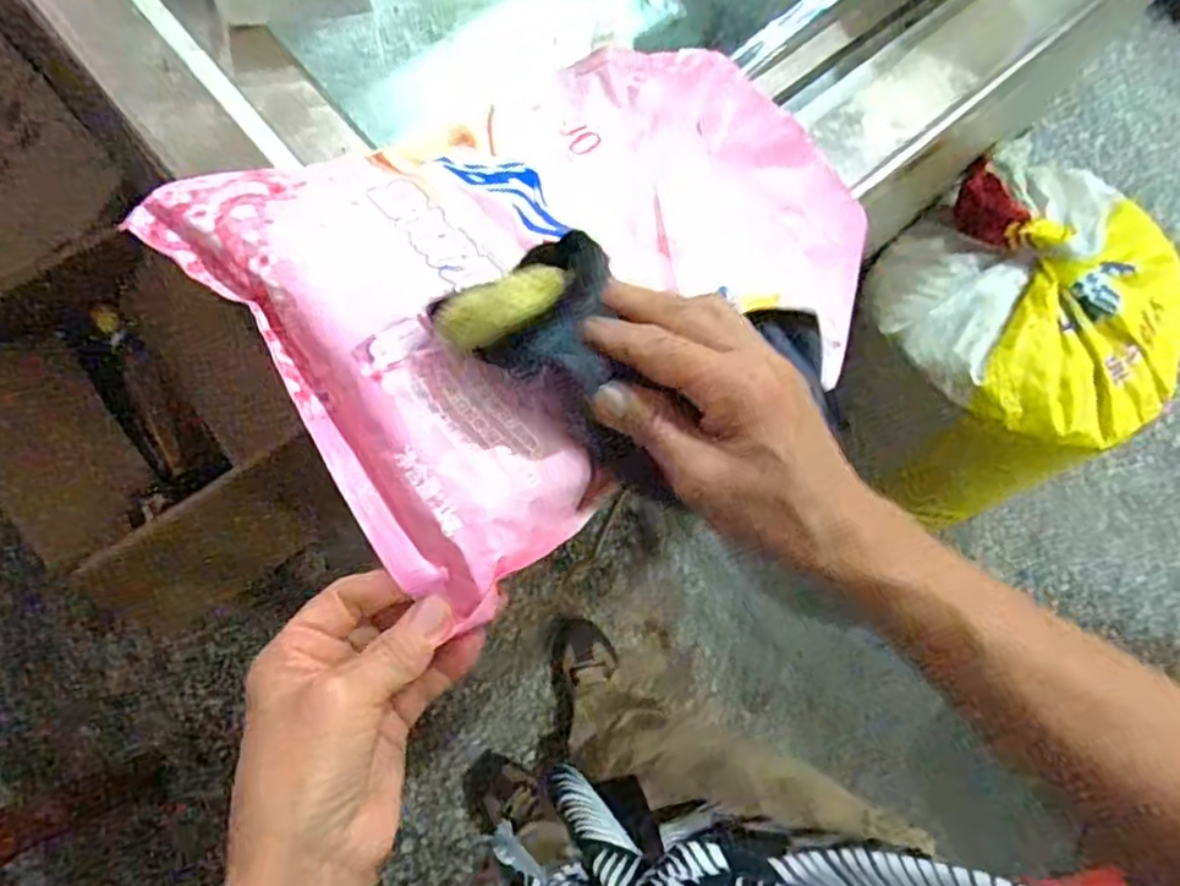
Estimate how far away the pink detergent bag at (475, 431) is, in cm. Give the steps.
Edges: (309, 437), (789, 113)
Actual size ~ 27.8 cm
Apparent size = sqrt((789 - 309)**2 + (437 - 113)**2) = 579 px
Focal length ~ 780 px
Depth = focal length * actual size / apparent size = 780 * 27.8 / 579 = 37.5 cm
